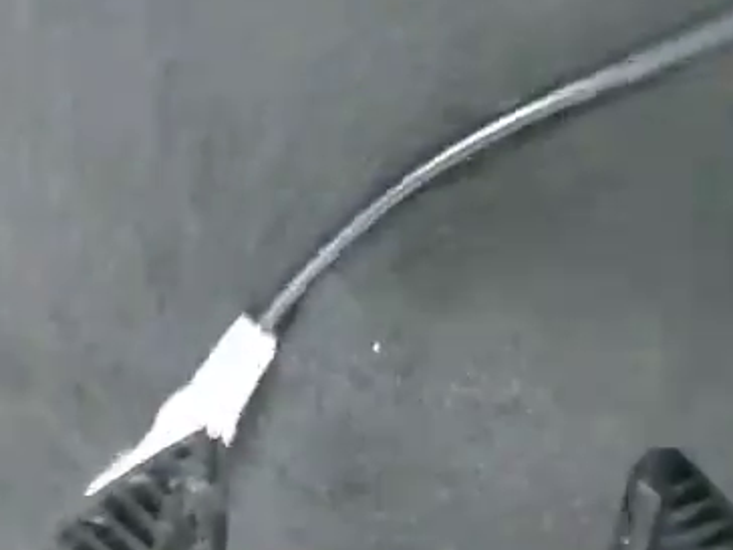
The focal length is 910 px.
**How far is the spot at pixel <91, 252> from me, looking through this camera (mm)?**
The camera is 146 millimetres from the spot at pixel <91, 252>.

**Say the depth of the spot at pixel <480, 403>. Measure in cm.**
About 16.0 centimetres from the camera.

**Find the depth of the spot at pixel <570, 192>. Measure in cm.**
Roughly 14.4 centimetres from the viewpoint.

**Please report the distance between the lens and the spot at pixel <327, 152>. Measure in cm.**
That's 14.0 centimetres.

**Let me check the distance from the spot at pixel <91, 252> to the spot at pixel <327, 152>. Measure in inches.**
Close to 1.6 inches.

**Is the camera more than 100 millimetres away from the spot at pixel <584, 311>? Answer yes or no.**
yes

